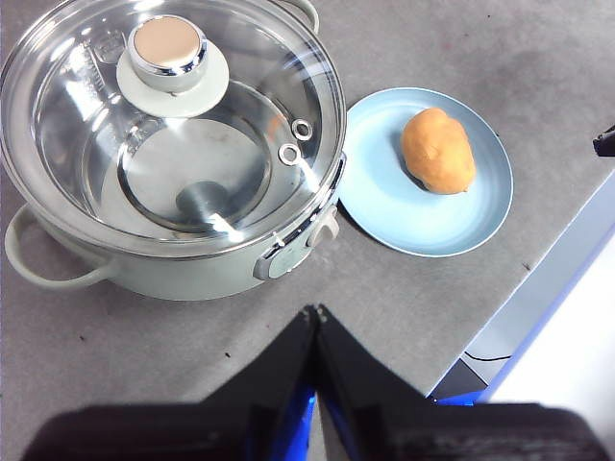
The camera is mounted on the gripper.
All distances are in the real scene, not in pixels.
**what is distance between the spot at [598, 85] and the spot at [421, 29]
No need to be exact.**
24 cm

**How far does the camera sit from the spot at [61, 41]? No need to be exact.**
33 cm

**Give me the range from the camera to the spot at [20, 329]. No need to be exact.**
38 cm

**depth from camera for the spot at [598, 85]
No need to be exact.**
57 cm

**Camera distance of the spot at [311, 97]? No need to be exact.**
35 cm

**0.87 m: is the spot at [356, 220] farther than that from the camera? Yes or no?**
no

